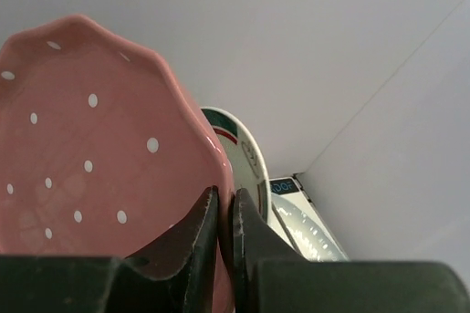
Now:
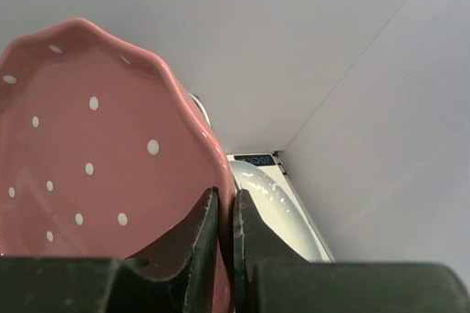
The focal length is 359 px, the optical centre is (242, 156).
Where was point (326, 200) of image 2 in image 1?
[364, 233]
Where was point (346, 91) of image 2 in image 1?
[388, 100]
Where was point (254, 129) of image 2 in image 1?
[276, 149]
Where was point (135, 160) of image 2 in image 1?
moved
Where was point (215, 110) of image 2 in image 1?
hidden
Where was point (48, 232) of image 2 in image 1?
moved
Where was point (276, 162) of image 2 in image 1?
[298, 188]
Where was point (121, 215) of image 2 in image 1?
moved
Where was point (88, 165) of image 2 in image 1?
moved
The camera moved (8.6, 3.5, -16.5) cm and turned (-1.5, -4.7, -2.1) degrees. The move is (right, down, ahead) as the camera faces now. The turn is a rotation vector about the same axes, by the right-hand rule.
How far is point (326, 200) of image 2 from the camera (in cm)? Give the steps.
Same point in image 1: (364, 233)
Lens distortion: small
Corrected for the turn = (364, 233) rotated by (1.5, 4.7, 2.1) degrees = (394, 231)
Disparity in x = 394 - 326 = 68 px
Pixels from centre = 394 - 242 = 152 px
Depth = (focal length × move right - pixels from centre × move ahead) / disparity = (359 × 8.6 - 152 × (-16.5)) / 68 = (3087.4 - (-2508)) / 68 = 5595.4 / 68 = 82.3 cm
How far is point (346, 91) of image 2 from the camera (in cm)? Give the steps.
Same point in image 1: (388, 100)
Lens distortion: small
Corrected for the turn = (388, 100) rotated by (1.5, 4.7, 2.1) degrees = (427, 94)
Disparity in x = 427 - 346 = 81 px
Pixels from centre = 427 - 242 = 185 px
Depth = (focal length × move right - pixels from centre × move ahead) / disparity = (359 × 8.6 - 185 × (-16.5)) / 81 = (3087.4 - (-3052.5)) / 81 = 6139.9 / 81 = 75.8 cm
